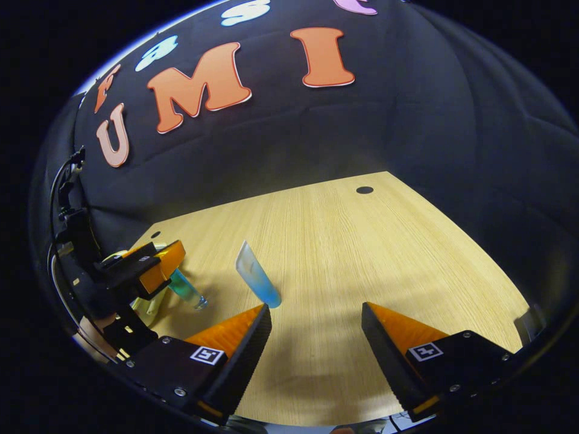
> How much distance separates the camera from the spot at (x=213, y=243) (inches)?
19.2 inches
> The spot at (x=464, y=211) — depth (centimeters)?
51.4 centimeters
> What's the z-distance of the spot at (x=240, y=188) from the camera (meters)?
0.678 meters
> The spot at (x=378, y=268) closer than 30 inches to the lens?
yes
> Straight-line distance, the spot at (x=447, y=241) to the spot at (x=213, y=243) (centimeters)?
54.7 centimeters
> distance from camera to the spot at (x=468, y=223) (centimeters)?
50.9 centimeters
